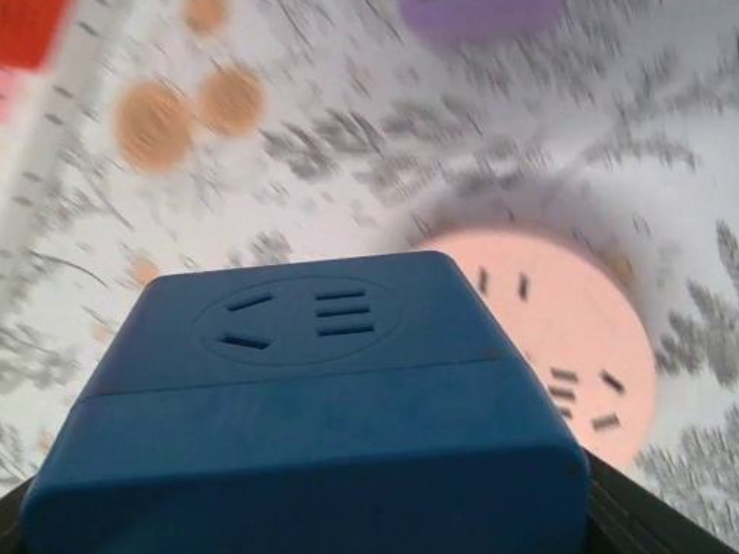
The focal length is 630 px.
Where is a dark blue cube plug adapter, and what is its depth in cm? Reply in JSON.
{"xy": [308, 430], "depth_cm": 6.9}
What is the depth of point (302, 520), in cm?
6.6
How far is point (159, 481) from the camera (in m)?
0.07
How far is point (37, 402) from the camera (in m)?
0.33
